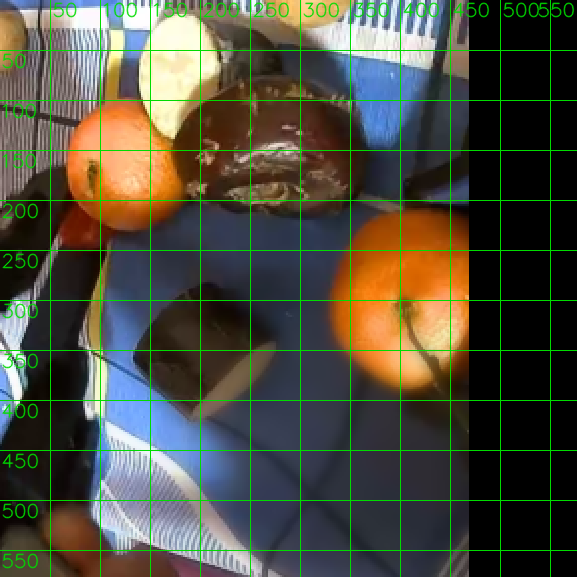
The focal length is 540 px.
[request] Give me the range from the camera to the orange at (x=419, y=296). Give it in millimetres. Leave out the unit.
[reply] 99
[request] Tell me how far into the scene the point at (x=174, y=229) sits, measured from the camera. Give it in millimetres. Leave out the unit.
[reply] 174
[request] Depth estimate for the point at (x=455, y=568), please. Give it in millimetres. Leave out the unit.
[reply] 116
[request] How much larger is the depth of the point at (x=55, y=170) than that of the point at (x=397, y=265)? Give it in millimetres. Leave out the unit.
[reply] 66
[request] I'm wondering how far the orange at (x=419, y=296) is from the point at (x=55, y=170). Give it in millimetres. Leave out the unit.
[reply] 123
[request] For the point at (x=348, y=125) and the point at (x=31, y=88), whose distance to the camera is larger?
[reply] point at (x=31, y=88)
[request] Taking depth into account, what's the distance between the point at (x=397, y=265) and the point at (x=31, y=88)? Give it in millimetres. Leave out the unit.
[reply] 169
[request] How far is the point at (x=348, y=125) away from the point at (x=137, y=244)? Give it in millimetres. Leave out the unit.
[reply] 98
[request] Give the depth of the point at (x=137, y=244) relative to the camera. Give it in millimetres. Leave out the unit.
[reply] 186
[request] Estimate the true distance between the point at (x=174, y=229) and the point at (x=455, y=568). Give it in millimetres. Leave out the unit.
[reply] 131
